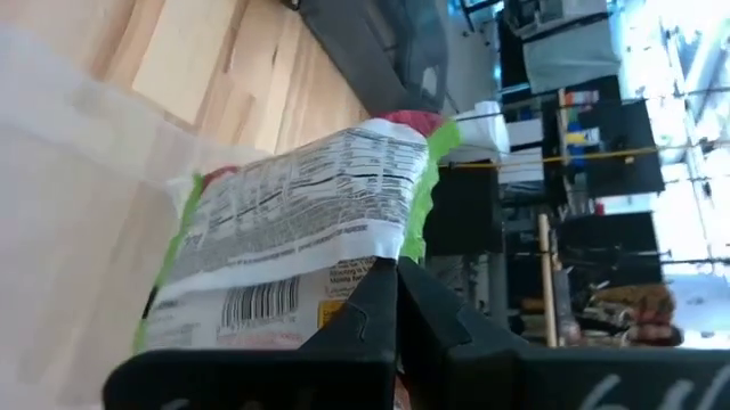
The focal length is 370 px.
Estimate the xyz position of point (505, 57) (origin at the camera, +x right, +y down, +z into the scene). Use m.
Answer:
(1.840, -1.969, 4.782)

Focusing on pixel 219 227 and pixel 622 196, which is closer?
pixel 219 227

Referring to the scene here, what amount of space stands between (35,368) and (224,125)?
0.555ft

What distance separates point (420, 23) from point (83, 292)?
1.463ft

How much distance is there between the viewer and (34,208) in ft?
0.544

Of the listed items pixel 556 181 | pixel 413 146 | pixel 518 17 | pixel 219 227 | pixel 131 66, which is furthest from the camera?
pixel 518 17

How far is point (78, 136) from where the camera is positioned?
18.3 cm

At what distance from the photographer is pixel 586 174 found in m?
2.596

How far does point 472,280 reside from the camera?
275.1 cm

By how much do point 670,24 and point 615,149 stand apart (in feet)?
4.729

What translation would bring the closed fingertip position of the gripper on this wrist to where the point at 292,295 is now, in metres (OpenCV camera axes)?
(-0.033, 0.009, 0.009)

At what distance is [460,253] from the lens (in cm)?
246.9

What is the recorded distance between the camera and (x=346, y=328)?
0.065 m

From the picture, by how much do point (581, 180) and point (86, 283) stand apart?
297.6 centimetres

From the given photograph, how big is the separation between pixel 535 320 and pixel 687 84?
82.49 inches

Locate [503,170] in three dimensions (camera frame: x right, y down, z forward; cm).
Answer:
(111.4, -31.0, 295.4)

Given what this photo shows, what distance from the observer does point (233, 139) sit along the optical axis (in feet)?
0.877

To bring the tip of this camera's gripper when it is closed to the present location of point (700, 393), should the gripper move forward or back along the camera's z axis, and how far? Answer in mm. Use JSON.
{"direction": "back", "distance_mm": 75}

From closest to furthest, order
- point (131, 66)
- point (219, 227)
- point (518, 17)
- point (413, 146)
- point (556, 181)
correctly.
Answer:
point (413, 146) < point (219, 227) < point (131, 66) < point (556, 181) < point (518, 17)

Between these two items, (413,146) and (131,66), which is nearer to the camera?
(413,146)

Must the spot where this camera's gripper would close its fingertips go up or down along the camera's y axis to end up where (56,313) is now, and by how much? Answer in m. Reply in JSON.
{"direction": "down", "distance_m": 0.030}

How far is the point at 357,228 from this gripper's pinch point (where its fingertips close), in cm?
1.8

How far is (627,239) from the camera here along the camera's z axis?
237.5 centimetres

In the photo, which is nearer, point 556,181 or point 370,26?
point 370,26

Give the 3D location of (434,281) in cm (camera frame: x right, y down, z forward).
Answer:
(1.6, 1.7, 8.6)

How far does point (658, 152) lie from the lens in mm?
2390

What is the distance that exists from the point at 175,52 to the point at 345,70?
0.634ft
